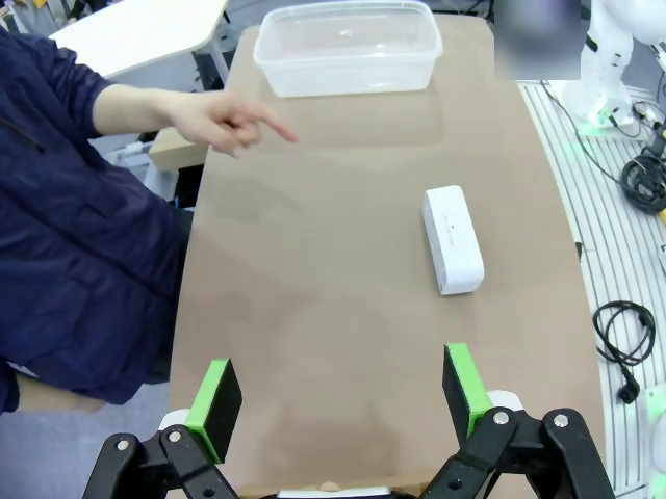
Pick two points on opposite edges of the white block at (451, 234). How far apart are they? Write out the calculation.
Physical span ~ 14.0 cm
Edge pixels: (441, 188), (464, 293)
Apparent span = sqrt((464 - 441)**2 + (293 - 188)**2) = 107 px
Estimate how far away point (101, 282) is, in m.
0.473
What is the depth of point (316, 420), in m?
0.438
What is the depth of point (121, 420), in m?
1.306
